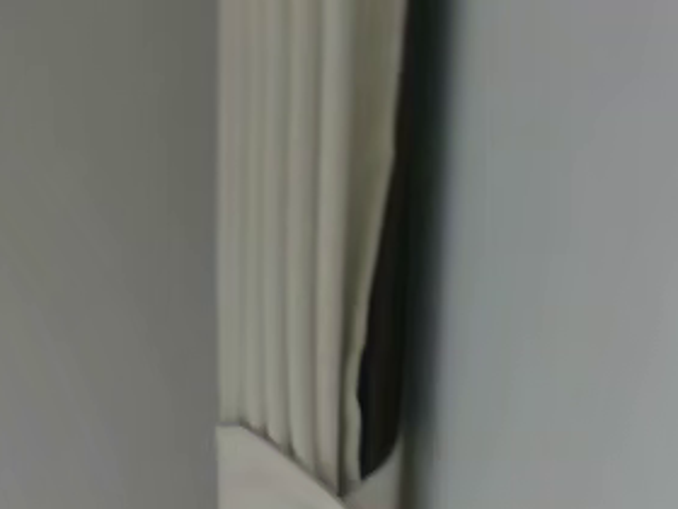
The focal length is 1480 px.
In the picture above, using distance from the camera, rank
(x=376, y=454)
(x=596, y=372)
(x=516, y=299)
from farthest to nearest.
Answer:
(x=376, y=454) > (x=516, y=299) > (x=596, y=372)

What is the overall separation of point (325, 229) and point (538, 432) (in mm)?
268

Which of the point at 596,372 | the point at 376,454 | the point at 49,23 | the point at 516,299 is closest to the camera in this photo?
the point at 596,372

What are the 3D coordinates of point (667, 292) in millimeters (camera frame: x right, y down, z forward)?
(177, 20, 810)

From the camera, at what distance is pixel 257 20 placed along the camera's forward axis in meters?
1.18

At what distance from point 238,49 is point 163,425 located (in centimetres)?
43.7

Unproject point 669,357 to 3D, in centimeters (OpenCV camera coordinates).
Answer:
(17.8, 5.6, 80.8)

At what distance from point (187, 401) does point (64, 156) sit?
0.892ft

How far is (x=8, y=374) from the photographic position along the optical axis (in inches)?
56.23

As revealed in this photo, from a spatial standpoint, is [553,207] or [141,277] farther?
[141,277]

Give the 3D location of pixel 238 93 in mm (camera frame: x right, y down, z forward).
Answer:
(-82, -132, 1215)

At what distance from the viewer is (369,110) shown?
115.2 centimetres

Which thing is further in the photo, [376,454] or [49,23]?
[49,23]

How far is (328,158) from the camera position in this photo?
1146 mm

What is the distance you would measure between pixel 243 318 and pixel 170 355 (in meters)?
0.26

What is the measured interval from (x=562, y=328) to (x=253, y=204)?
0.35 m

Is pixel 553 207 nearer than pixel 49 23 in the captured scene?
Yes

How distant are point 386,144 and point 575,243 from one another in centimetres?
27.7

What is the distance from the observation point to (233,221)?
48.40 inches

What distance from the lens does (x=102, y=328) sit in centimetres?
144.7

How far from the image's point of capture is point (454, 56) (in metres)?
1.13

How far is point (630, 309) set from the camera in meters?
0.85

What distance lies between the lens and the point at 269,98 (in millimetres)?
1174
